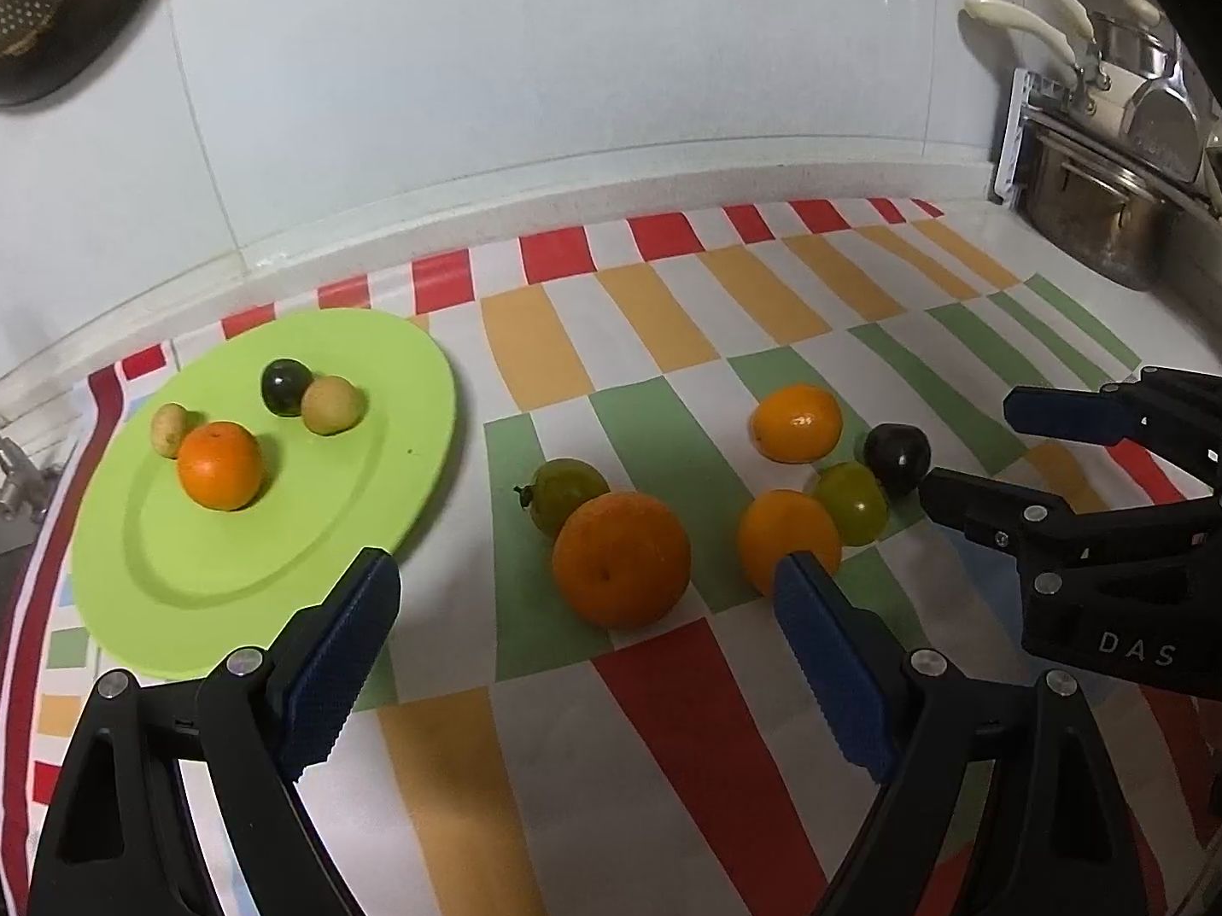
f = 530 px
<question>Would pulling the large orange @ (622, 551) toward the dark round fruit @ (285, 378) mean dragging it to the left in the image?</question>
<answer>yes</answer>
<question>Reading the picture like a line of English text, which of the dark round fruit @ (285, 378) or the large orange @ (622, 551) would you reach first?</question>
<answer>the dark round fruit</answer>
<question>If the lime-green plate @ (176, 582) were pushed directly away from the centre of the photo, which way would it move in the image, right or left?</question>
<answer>left</answer>
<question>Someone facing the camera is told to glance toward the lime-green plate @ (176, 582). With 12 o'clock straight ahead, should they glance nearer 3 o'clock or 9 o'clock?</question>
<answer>3 o'clock</answer>
